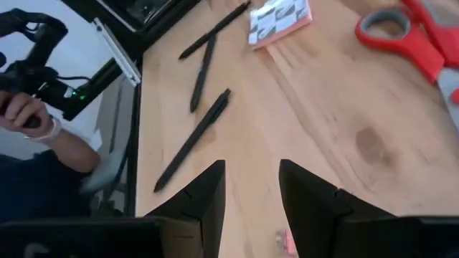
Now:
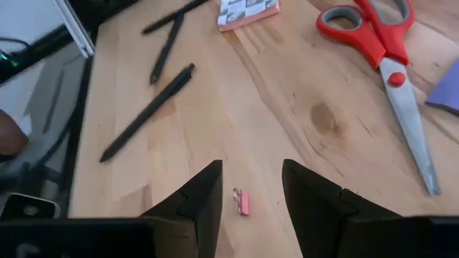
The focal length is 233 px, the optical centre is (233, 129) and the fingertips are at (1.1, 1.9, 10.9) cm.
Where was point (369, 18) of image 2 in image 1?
[420, 19]
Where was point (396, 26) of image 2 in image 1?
[455, 27]
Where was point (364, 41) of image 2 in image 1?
[416, 50]
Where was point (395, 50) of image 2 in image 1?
[456, 58]
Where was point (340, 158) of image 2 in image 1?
[392, 192]
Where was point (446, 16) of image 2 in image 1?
out of view
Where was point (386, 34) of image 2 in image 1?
[443, 38]
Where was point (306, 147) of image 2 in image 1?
[353, 180]
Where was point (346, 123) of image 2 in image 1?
[398, 152]
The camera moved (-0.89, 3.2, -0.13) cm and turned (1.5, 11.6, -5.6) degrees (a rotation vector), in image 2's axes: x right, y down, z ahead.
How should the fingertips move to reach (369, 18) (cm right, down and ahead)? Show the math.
In image 1: (420, 19)
Lens distortion: small
Corrected for the turn = (420, 19) rotated by (-1.5, -11.6, 5.6) degrees = (359, 54)
Shift in y = 54 - 18 = 36 px
Pixels from centre = 54 - 129 = -75 px
Depth = (focal length * move down - pixels from centre * move ahead) / shift = (233 * 3.2 - (-75) * (-0.13)) / 36 = (745.6 - 9.75) / 36 = 735.85 / 36 = 20.4 cm
Right of the camera ≈ 12.1 cm
Down from the camera ≈ -9.9 cm
From the fingertips = (right, down, depth) - fingertips = (12.1, -9.9, 20.4) - (1.1, 1.9, 10.9) = (11.0, -11.8, 9.5) cm
Between the fingers? no
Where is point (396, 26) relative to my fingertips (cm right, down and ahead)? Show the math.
In image 1: (455, 27)
Lens distortion: small
Corrected for the turn = (455, 27) rotated by (-1.5, -11.6, 5.6) degrees = (384, 65)
Shift in y = 65 - 26 = 39 px
Pixels from centre = 65 - 129 = -64 px
Depth = (focal length * move down - pixels from centre * move ahead) / shift = (233 * 3.2 - (-64) * (-0.13)) / 39 = (745.6 - 8.32) / 39 = 737.28 / 39 = 18.9 cm
Right of the camera ≈ 13.4 cm
Down from the camera ≈ -8.5 cm
From the fingertips = (right, down, depth) - fingertips = (13.4, -8.5, 18.9) - (1.1, 1.9, 10.9) = (12.3, -10.4, 8.0) cm
Between the fingers? no
